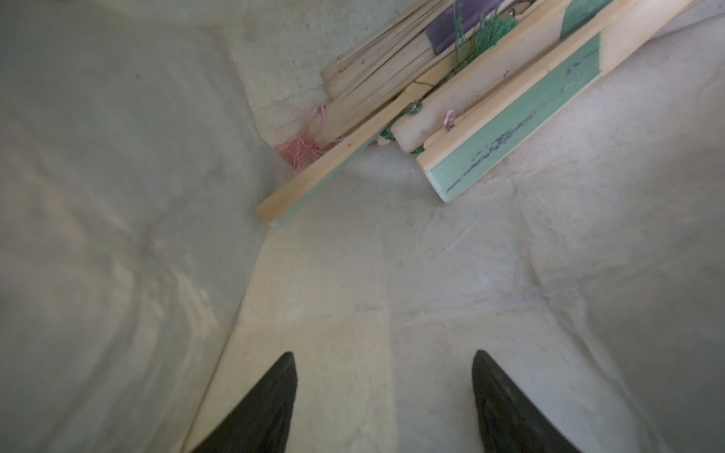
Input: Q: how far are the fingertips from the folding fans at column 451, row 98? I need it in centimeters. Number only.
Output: 14.2
